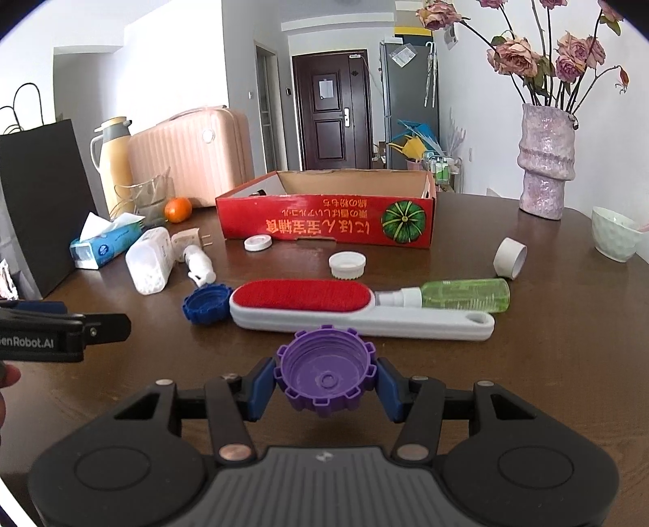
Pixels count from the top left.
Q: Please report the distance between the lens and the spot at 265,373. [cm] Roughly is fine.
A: It's 12 cm away.
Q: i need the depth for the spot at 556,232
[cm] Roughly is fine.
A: 44 cm from the camera.
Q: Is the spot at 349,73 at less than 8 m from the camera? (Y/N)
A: Y.
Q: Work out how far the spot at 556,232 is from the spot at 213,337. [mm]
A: They're about 586 mm apart.
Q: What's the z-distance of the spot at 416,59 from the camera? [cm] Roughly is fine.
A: The depth is 220 cm.
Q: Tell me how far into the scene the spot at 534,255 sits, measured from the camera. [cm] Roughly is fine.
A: I'd estimate 36 cm.
